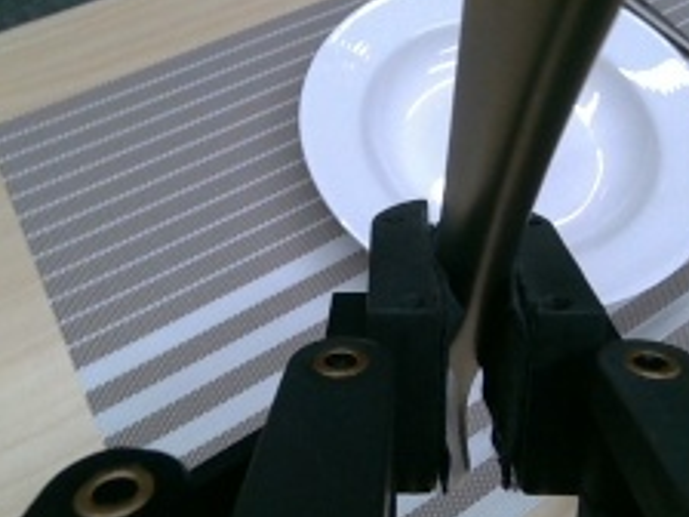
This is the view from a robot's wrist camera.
Camera-to-surface at column 173, row 380 range (inches)? -> approximately 11.8 inches
Checking: how far is the surface at column 512, row 444 from the surface at column 432, row 170 (inches)? -> approximately 10.4 inches
The surface at column 93, row 256 vs the surface at column 512, row 444: is the first one nearer the camera? -> no
What distance separates the surface at column 419, row 10 from the surface at column 290, row 149 (inches)? -> approximately 4.1 inches
I want to know how far the surface at column 432, row 170 is from the camera. Answer in inches. -> approximately 13.3 inches
Estimate depth: the surface at column 290, row 149. Answer in inches. -> approximately 14.0 inches
